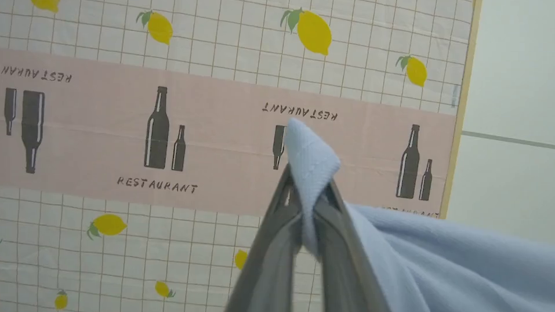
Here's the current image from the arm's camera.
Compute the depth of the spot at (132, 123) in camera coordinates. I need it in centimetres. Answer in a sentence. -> The spot at (132, 123) sits about 66.1 cm away.
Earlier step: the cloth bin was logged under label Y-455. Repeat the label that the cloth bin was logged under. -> The cloth bin was logged under label Y-455.
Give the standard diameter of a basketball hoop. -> A standard basketball hoop is 18 inches (about 46 cm) in diameter.
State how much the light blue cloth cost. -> Can't tell its price from a photo.
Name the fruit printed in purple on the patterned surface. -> The printed fruit is yellow; they're lemons.
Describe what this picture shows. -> A blurry grey gripper is near a light blue cloth, in front of a surface patterned with yellow lemons, a grid and a pink band of dark bottles.
